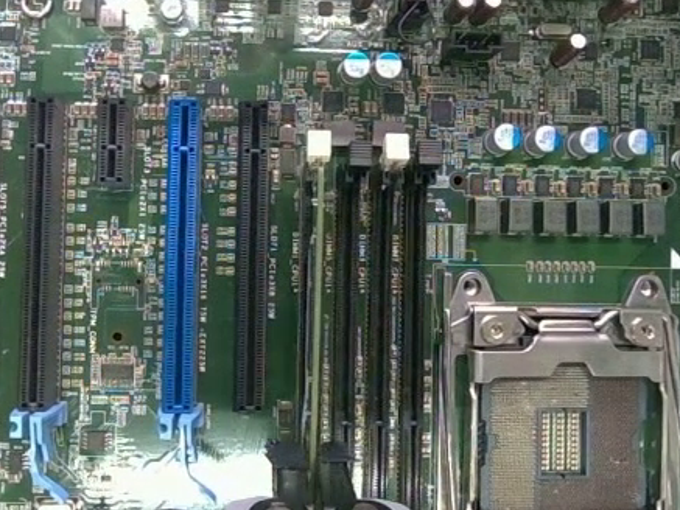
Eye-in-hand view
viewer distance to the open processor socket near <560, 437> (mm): 195
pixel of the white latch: <319, 143>
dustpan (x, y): Not in frame
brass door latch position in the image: No brass door latch visible
